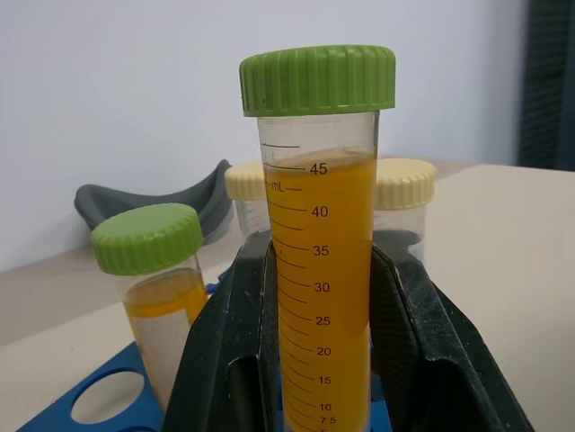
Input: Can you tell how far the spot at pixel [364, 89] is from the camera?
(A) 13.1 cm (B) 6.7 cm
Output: (B) 6.7 cm
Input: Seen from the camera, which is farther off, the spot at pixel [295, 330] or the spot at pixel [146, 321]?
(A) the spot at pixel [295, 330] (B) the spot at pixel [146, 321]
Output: (B) the spot at pixel [146, 321]
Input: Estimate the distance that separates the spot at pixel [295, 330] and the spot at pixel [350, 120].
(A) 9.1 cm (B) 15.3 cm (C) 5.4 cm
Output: (C) 5.4 cm
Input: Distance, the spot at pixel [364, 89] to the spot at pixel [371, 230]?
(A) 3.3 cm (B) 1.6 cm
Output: (A) 3.3 cm
